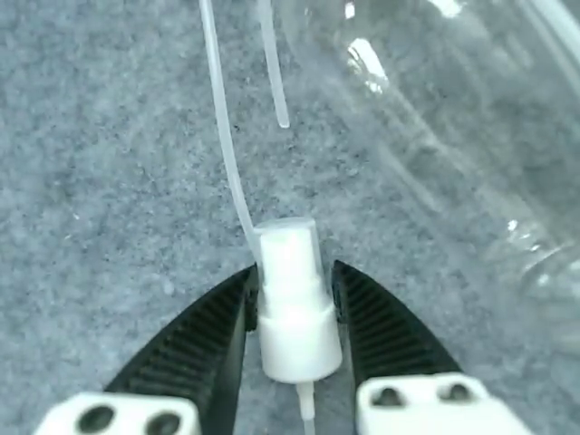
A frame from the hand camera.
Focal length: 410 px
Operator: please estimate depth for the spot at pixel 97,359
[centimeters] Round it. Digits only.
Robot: 14
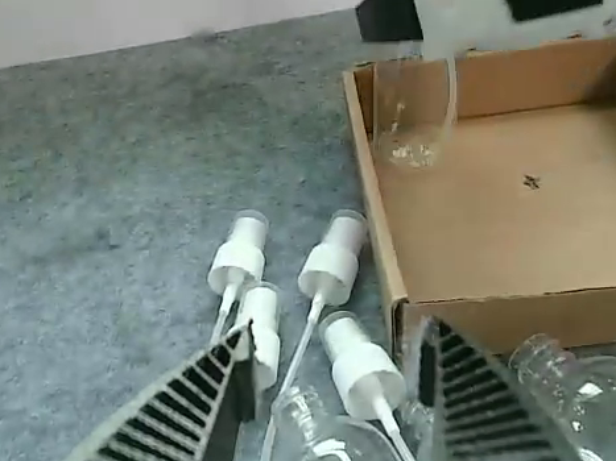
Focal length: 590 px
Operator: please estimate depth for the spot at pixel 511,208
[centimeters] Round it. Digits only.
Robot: 28
